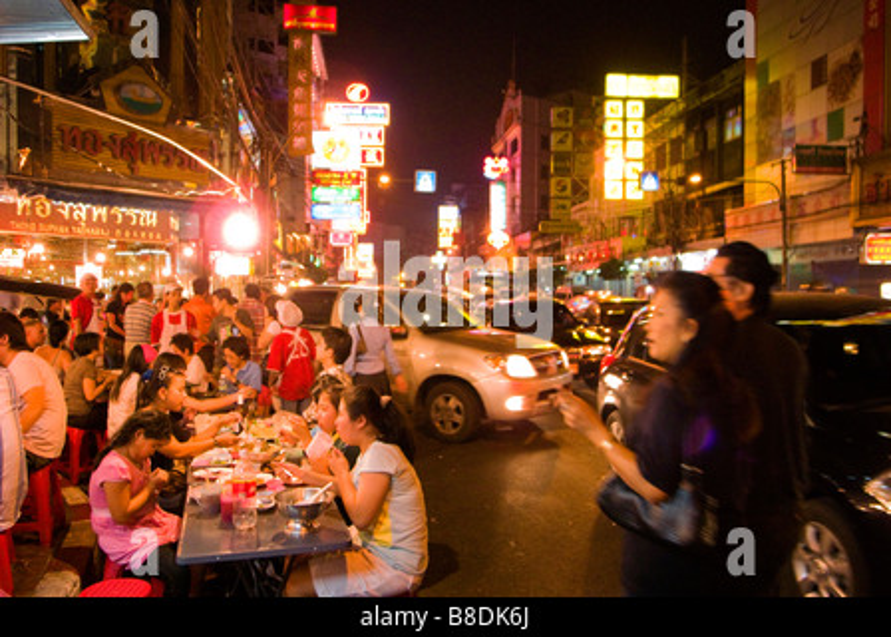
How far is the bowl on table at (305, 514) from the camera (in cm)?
318.9
